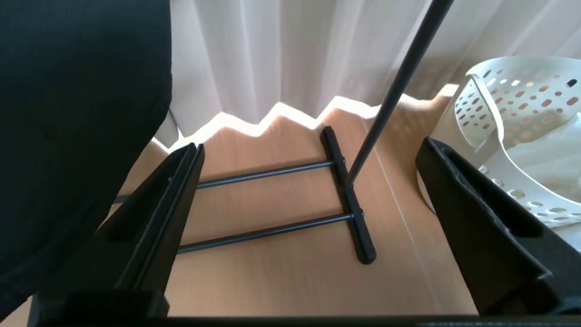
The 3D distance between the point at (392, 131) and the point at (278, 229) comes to 502 mm.
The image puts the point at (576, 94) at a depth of 670 mm.
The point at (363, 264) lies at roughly 732 mm from the camera.
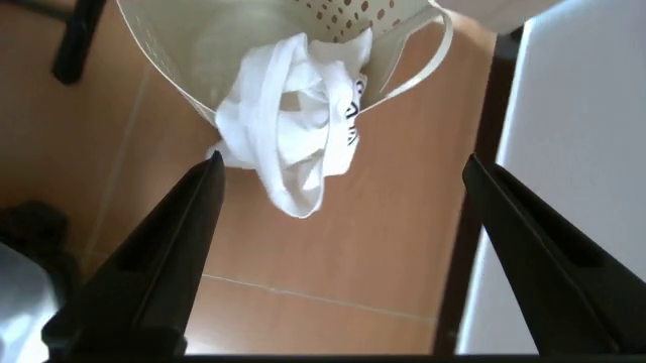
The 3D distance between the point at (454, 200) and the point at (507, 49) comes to 417 mm.
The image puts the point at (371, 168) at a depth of 771 mm.
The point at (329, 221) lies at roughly 740 mm from the camera.
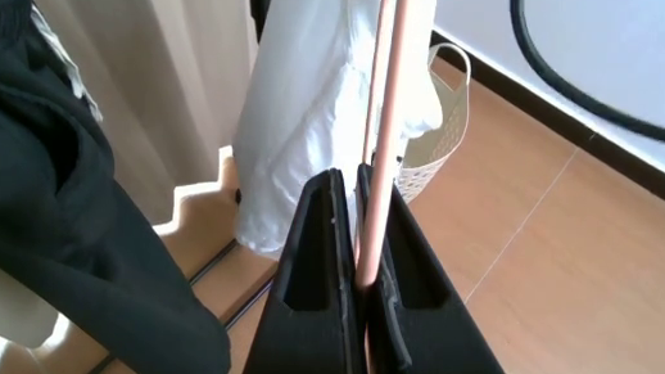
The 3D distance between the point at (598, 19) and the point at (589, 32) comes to 44 mm.
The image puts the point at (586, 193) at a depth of 1412 mm.
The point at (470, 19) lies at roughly 1533 mm from the camera.
